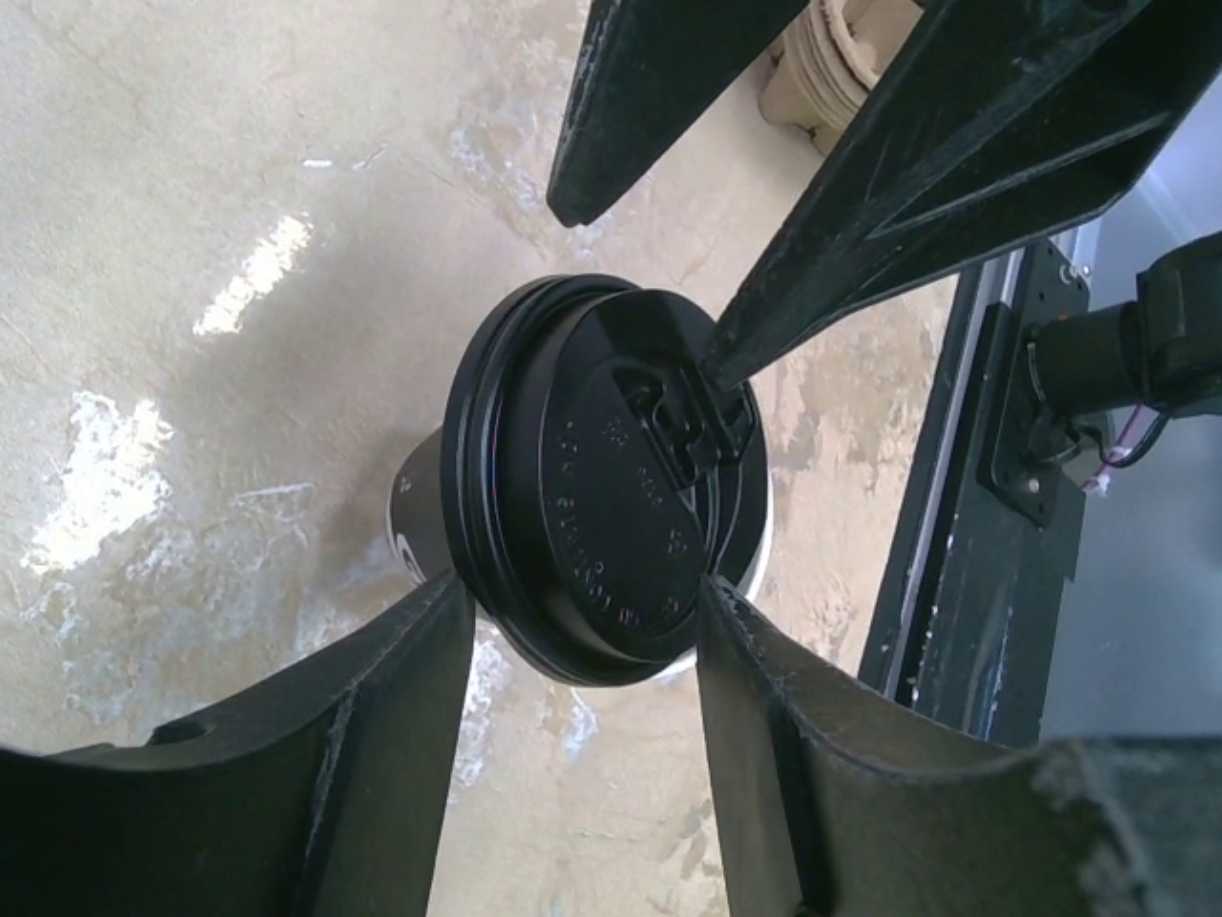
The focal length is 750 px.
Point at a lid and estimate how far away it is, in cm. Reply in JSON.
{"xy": [604, 476], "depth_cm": 15.0}
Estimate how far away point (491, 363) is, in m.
0.145
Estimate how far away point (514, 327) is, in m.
0.150
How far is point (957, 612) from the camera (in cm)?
41.8
